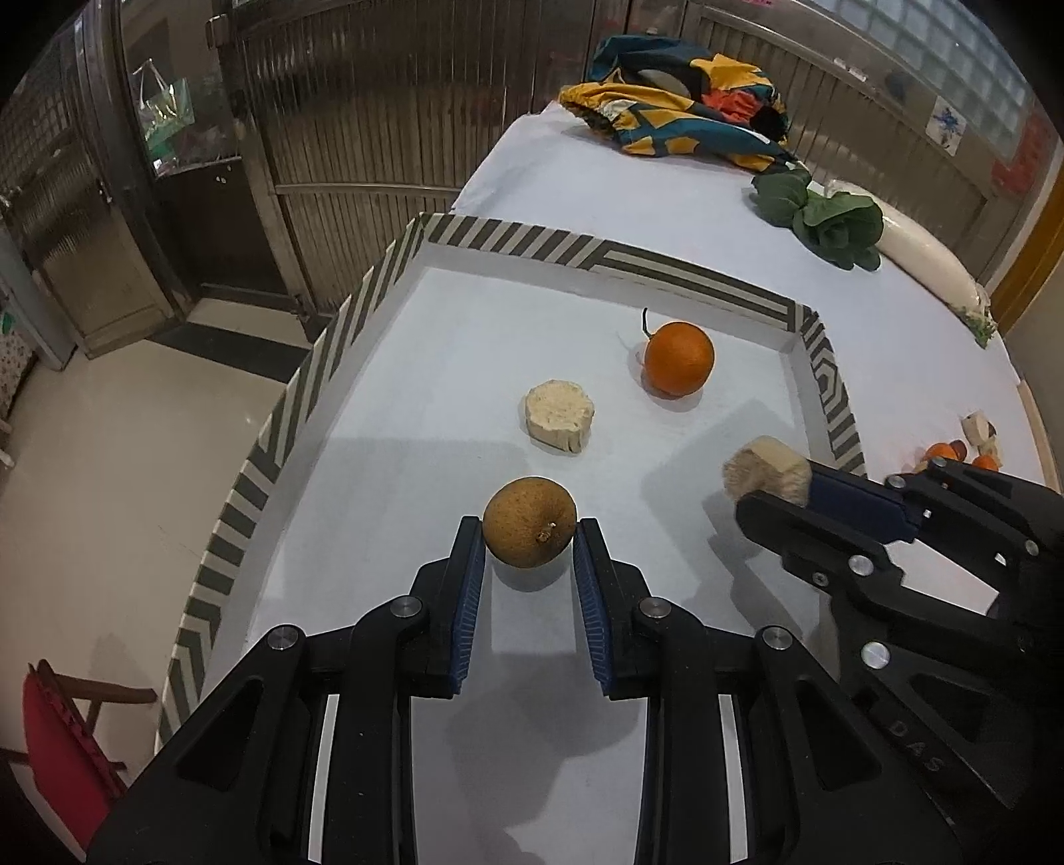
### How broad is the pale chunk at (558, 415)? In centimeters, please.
Approximately 2.8 cm.

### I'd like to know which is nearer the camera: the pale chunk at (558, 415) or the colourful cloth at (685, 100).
That would be the pale chunk.

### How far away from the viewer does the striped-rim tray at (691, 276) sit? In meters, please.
About 0.187 m from the camera.

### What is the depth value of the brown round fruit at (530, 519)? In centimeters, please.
Its depth is about 10.8 cm.

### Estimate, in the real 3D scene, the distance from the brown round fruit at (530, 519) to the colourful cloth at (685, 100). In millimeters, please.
Roughly 469 mm.

